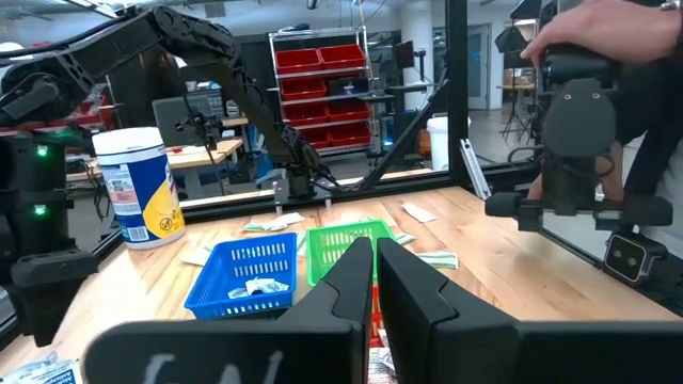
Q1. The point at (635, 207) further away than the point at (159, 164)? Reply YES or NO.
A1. NO

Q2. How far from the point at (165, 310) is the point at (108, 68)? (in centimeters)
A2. ~30.1 cm

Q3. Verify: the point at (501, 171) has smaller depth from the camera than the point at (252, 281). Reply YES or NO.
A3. NO

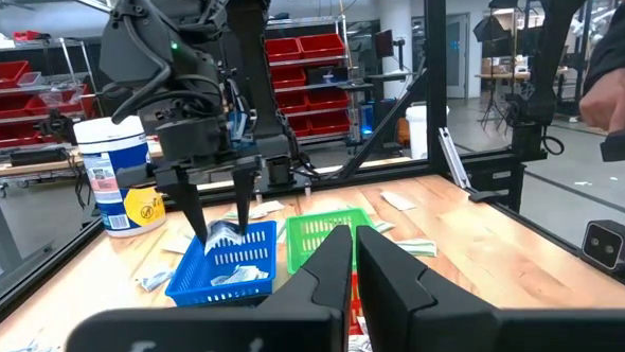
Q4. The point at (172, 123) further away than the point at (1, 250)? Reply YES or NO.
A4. NO

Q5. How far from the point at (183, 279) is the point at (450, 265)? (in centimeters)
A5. ~32.8 cm

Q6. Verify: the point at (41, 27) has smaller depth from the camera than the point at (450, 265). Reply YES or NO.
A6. NO

